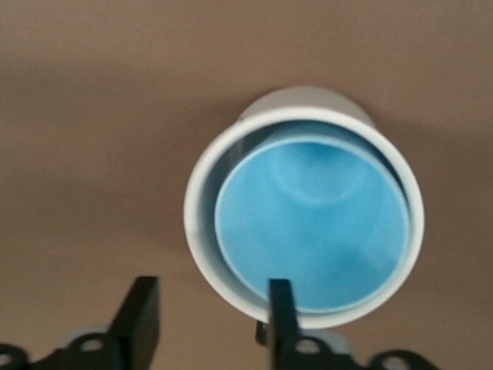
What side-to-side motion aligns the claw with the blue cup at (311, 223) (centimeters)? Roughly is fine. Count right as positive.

5

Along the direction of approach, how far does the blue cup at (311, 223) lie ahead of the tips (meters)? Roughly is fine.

0.10

